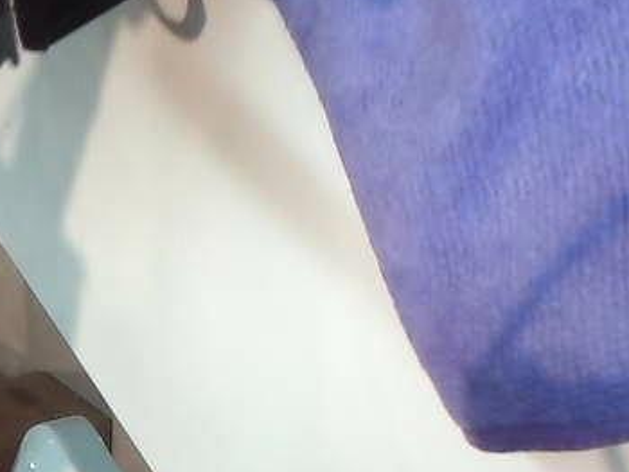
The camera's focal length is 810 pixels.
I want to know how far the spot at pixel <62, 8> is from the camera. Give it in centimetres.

18.6

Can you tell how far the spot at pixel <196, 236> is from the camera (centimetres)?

27.3

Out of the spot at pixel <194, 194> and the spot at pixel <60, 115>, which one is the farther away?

spot at pixel <60, 115>

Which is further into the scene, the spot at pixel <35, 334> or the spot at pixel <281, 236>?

spot at pixel <35, 334>

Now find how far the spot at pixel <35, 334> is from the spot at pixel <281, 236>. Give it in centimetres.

214.6

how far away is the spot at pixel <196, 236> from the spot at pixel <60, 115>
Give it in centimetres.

9.5

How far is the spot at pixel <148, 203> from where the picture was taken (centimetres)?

29.1

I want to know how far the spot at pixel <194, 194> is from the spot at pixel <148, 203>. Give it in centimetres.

2.8

